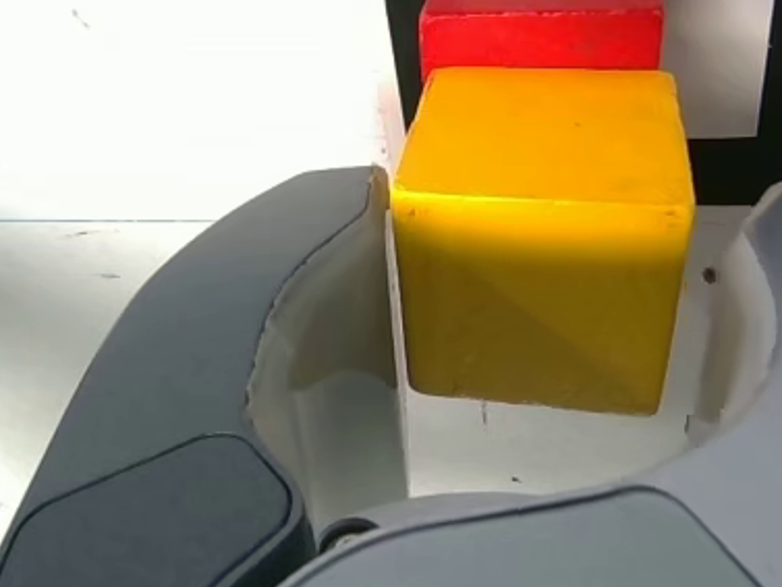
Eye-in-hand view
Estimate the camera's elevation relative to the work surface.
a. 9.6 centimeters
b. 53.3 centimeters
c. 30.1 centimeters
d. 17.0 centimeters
d
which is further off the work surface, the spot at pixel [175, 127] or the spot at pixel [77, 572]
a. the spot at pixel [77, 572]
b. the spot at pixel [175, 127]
a
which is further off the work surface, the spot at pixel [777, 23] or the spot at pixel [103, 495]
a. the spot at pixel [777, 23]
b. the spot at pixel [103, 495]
b
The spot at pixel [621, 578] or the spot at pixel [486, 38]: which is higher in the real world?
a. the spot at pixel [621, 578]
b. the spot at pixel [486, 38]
a
